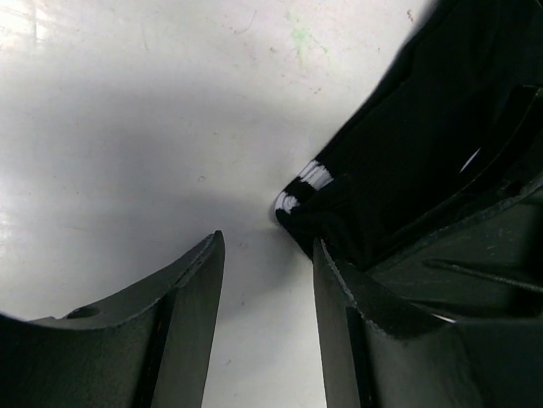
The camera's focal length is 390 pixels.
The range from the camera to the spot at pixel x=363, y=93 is 174 millimetres.
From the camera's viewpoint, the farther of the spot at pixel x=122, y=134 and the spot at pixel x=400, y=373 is the spot at pixel x=122, y=134.
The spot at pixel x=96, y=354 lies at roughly 53 millimetres from the camera.
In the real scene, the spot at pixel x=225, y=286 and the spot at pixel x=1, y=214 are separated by 83 millimetres, point to point.
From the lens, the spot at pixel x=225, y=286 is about 162 millimetres away.
